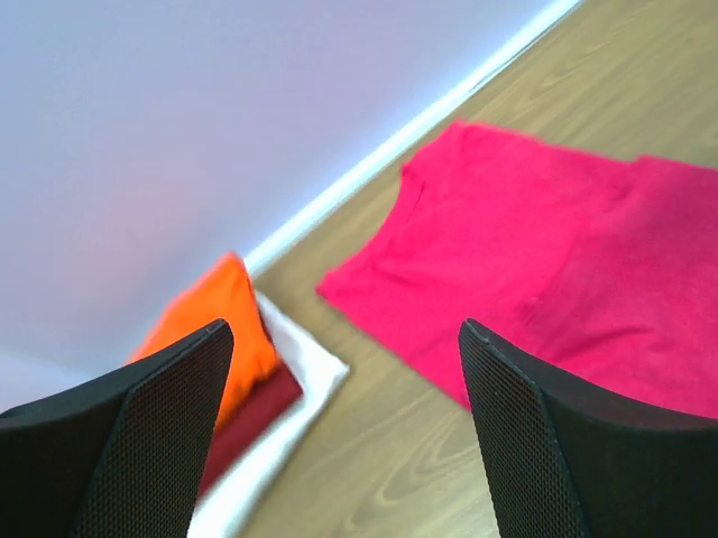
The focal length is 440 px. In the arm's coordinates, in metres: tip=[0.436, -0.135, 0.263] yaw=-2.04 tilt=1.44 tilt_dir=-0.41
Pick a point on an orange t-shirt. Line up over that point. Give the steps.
Orange t-shirt: at (222, 294)
Spot straight below the gripper: (501, 446)
Gap right in the picture: about -0.250 m
Gap up in the picture: about 0.163 m
Picture right, in the arm's axes = (cos(yaw), sin(yaw)) = (cos(-2.04), sin(-2.04)) = (-0.452, -0.892)
Picture up, in the arm's axes = (-sin(yaw), cos(yaw)) = (0.892, -0.452)
Move = gap right * picture right + gap up * picture up = -0.250 * (-0.452, -0.892) + 0.163 * (0.892, -0.452) = (0.258, 0.149) m
Goal = tip + move = (0.436, -0.135) + (0.258, 0.149) = (0.694, 0.014) m
Length of the move = sqrt(0.258^2 + 0.149^2) = 0.298 m
Lined up already (within 0.02 m)? 0.298 >= 0.02, so no
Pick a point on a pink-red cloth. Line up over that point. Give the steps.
Pink-red cloth: at (581, 254)
Spot straight below the gripper: (501, 446)
Gap right in the picture: about 0.092 m
Gap up in the picture: about 0.142 m
Picture right, in the arm's axes = (cos(yaw), sin(yaw)) = (cos(-2.04), sin(-2.04)) = (-0.452, -0.892)
Picture up, in the arm's axes = (-sin(yaw), cos(yaw)) = (0.892, -0.452)
Move = gap right * picture right + gap up * picture up = 0.092 * (-0.452, -0.892) + 0.142 * (0.892, -0.452) = (0.085, -0.146) m
Goal = tip + move = (0.436, -0.135) + (0.085, -0.146) = (0.521, -0.281) m
Length of the move = sqrt(0.085^2 + (-0.146)^2) = 0.169 m
Lined up already (within 0.02 m)? 0.169 >= 0.02, so no
